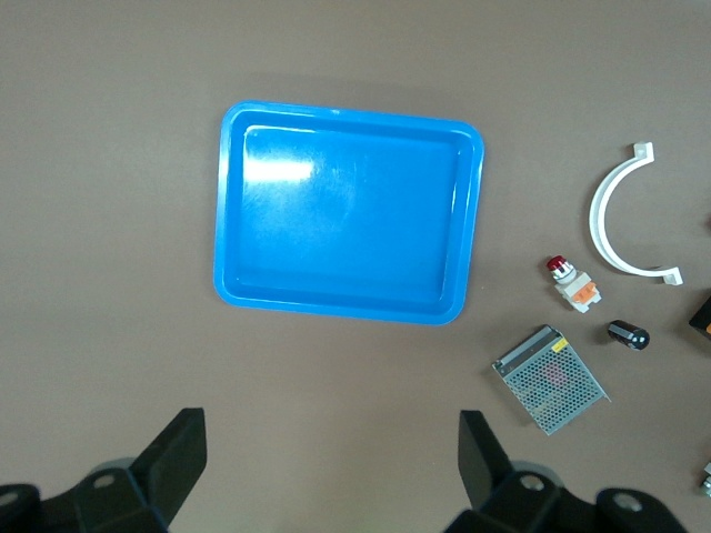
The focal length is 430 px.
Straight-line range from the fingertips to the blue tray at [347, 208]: 444 millimetres.
